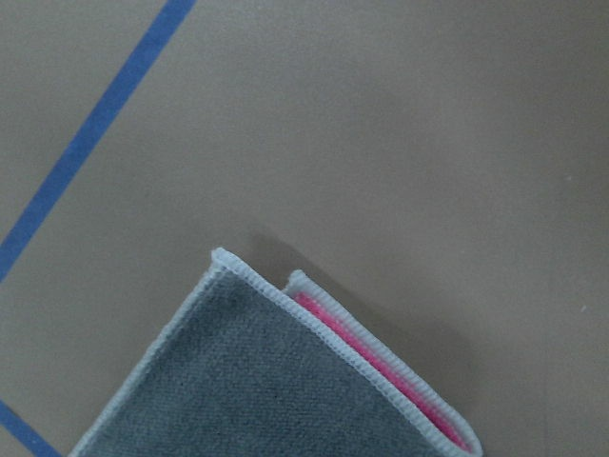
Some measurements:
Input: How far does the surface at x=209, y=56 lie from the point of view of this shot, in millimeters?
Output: Estimated at 181 millimeters.
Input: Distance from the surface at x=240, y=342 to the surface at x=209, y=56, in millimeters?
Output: Roughly 120 millimeters.
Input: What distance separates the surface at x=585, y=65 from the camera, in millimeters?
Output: The surface at x=585, y=65 sits about 163 millimeters away.
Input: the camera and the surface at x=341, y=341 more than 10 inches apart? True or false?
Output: False
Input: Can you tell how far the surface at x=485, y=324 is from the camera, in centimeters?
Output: Close to 17.7 centimeters.
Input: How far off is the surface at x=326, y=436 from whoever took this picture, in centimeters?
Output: 18.3 centimeters.
